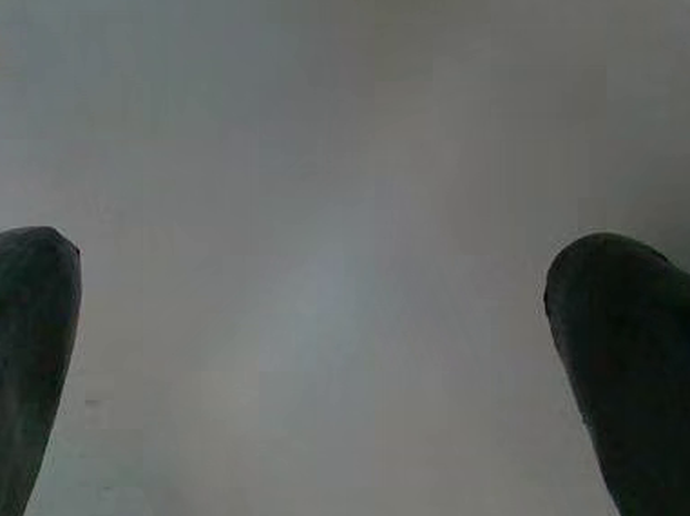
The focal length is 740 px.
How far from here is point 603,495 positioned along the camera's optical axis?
0.300ft

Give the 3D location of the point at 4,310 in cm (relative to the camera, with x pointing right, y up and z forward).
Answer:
(-3.1, -0.5, 6.4)

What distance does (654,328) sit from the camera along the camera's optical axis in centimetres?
7.8

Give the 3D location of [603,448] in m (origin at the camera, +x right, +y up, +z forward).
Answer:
(0.030, -0.023, 0.092)

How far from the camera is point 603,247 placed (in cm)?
8.3

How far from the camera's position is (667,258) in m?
0.091

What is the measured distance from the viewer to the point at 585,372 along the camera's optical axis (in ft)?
0.303

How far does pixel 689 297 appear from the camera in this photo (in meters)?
0.077

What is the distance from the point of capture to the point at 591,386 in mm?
93

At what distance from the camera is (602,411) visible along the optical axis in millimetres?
91

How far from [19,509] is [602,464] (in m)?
0.068

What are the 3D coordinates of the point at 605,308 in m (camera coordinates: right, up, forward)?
(0.029, -0.006, 0.085)

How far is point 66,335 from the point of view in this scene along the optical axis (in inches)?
2.94
